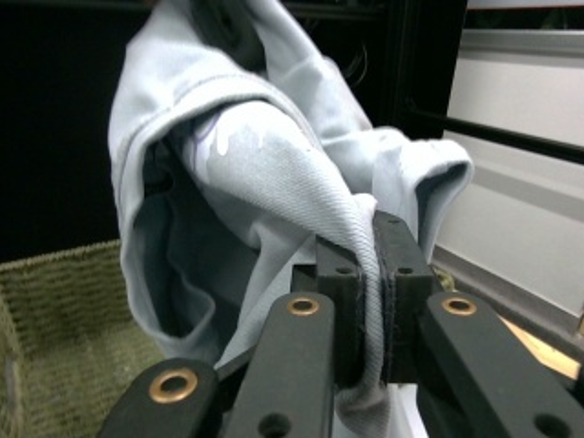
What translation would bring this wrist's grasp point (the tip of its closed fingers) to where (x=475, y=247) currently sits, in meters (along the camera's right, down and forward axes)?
(0.763, 0.114, 1.518)

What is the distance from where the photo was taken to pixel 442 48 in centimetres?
130.4

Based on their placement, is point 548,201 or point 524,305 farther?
point 524,305

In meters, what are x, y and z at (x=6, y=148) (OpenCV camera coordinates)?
(-0.593, -0.147, 0.874)

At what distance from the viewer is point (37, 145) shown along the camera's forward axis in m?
0.900

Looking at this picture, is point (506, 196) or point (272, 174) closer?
point (272, 174)

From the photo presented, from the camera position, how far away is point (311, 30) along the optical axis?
1.321 meters

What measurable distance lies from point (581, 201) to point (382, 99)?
0.777 metres

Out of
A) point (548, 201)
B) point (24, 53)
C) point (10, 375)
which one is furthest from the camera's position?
point (548, 201)

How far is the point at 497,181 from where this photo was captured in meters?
1.486

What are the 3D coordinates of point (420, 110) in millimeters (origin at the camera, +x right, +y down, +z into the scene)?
(475, -400, 1425)

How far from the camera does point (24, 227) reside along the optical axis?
37.67 inches

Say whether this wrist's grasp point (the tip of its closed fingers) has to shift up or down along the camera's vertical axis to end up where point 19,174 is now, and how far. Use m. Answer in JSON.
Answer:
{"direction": "up", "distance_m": 0.104}

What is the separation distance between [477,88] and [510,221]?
0.526m

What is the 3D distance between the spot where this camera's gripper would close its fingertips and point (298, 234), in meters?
0.017

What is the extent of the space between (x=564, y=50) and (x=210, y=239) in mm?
1439

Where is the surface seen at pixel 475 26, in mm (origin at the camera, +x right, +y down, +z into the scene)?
(660, -694, 1369)

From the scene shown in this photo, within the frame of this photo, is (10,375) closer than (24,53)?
Yes

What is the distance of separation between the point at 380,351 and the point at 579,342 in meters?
1.729

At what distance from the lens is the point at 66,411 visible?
39.3 cm

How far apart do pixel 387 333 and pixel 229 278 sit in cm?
9.5

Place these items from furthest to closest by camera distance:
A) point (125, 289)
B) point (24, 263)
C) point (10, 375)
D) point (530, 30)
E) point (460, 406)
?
point (530, 30)
point (125, 289)
point (24, 263)
point (10, 375)
point (460, 406)

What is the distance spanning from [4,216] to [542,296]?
1.723 m

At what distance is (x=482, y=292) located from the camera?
5.412 ft

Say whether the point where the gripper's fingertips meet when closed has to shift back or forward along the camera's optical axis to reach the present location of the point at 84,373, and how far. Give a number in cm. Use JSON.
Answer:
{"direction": "forward", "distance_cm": 32.2}

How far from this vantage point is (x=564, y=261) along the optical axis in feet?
4.455

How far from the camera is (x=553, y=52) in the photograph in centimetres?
119.0
